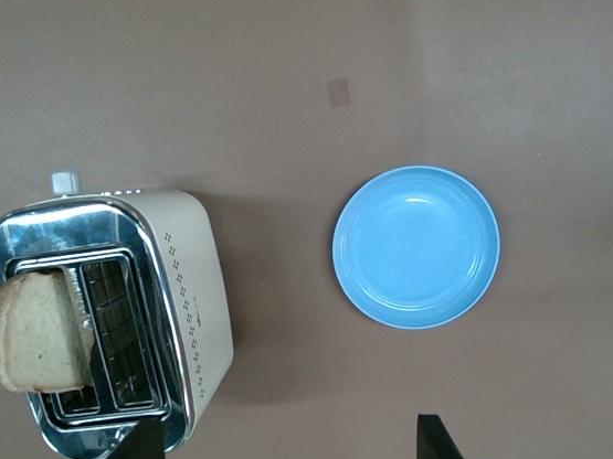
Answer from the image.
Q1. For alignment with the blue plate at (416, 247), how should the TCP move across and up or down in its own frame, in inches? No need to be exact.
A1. 5 inches to the right; 2 inches up

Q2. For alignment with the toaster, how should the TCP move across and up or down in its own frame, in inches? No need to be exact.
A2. 6 inches to the left; 2 inches up

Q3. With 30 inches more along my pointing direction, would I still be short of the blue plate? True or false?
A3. false

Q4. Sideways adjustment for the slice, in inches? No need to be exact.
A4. 9 inches to the left

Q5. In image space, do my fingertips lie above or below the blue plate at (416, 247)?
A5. below

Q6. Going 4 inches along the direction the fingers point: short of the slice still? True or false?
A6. true

